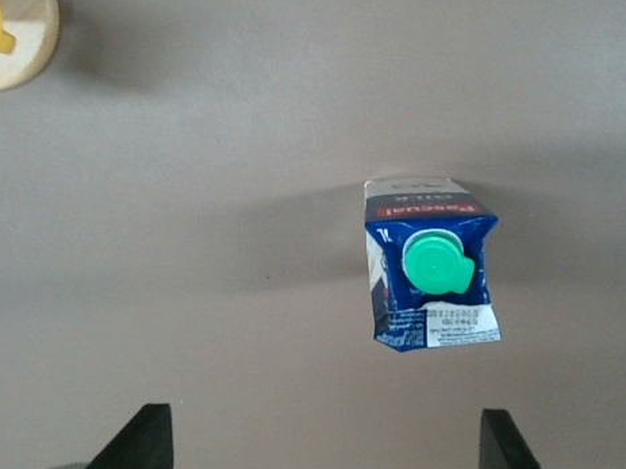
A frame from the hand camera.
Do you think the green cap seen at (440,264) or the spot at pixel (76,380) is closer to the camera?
That would be the green cap seen at (440,264).
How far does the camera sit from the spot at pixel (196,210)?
The camera is 48.3 cm from the spot at pixel (196,210).
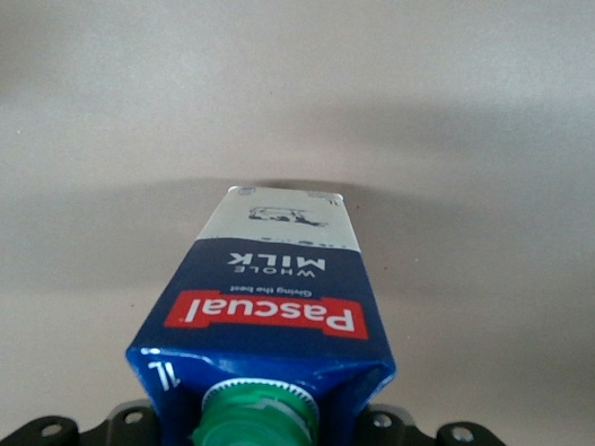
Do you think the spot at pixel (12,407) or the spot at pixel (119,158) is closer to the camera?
That would be the spot at pixel (119,158).
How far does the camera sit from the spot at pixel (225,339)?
The camera is 11.5 cm from the spot at pixel (225,339).
